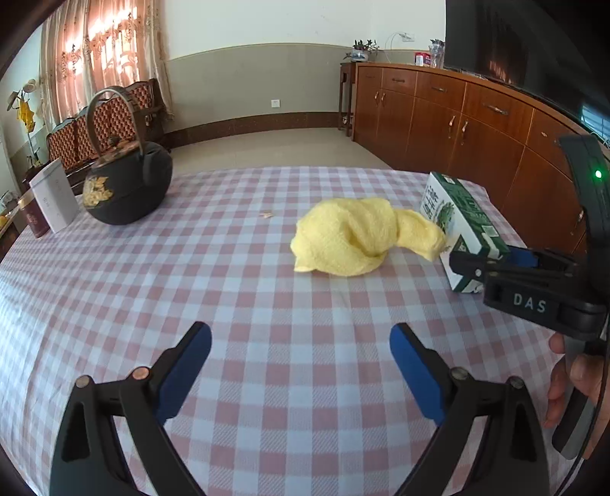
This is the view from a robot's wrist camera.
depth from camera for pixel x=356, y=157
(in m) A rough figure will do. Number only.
1.59
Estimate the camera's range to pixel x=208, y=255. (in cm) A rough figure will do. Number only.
21
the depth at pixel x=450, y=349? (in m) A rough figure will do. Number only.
0.14
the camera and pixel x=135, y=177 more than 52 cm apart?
nope
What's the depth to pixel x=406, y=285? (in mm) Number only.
180
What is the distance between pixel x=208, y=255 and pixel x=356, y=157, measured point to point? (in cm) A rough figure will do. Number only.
166
